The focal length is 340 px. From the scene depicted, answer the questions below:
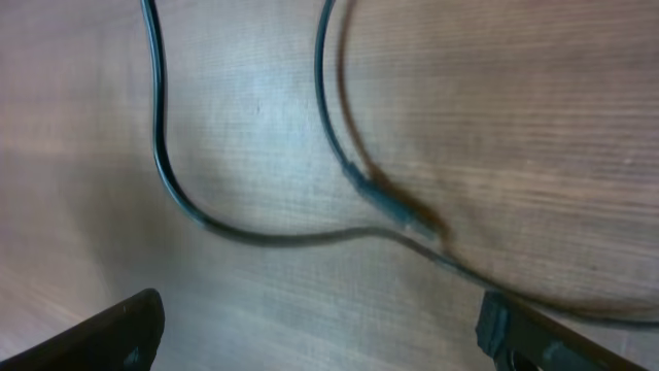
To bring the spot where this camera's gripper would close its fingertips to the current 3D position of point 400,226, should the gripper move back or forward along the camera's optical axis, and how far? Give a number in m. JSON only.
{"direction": "forward", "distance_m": 0.058}

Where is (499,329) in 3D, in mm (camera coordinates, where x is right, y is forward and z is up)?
(46, 87, -38)

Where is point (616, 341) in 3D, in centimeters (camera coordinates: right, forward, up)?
(10.4, 11.9, -5.6)

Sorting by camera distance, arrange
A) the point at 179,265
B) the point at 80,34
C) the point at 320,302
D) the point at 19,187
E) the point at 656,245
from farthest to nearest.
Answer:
the point at 19,187
the point at 80,34
the point at 179,265
the point at 320,302
the point at 656,245

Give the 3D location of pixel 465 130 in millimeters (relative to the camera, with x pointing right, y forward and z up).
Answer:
(58, 137, 22)

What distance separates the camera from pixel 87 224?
27.2cm

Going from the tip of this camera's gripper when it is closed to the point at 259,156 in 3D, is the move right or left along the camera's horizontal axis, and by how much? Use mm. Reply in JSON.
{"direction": "left", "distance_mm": 37}

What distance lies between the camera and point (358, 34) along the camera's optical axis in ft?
0.513

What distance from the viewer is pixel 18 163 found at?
0.322 metres

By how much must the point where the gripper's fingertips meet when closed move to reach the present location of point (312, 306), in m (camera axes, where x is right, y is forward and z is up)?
(-0.007, 0.081, -0.029)

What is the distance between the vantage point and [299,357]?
0.182 meters

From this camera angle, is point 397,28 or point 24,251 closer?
point 397,28

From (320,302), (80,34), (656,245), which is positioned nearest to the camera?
(656,245)

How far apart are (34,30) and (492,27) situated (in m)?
0.371

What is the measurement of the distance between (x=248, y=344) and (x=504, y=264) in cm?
14.8

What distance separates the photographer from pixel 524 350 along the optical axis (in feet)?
0.252

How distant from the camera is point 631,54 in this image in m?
0.112

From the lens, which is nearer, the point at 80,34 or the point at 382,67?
the point at 382,67

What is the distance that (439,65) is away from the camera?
14.1cm

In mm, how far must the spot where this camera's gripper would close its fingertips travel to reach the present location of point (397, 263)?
68

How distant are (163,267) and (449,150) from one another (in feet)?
0.659

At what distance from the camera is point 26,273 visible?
0.326 meters

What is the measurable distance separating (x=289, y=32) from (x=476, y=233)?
0.133 m

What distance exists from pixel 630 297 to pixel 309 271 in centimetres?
13.0

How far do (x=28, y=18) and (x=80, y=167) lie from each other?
0.153 m

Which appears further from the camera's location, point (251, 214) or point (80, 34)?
point (80, 34)

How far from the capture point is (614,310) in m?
0.118
